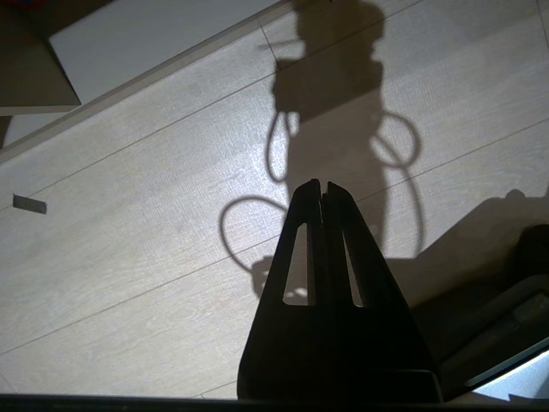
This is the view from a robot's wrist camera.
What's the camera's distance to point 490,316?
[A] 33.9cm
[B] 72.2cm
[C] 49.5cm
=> A
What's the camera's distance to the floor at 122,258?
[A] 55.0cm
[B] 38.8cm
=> A
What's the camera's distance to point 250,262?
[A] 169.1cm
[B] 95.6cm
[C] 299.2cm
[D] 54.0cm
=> D
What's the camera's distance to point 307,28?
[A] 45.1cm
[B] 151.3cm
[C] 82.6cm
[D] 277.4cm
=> A
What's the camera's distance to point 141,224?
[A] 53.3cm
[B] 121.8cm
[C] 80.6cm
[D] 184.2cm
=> A
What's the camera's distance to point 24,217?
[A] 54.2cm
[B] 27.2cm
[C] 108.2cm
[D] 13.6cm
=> A
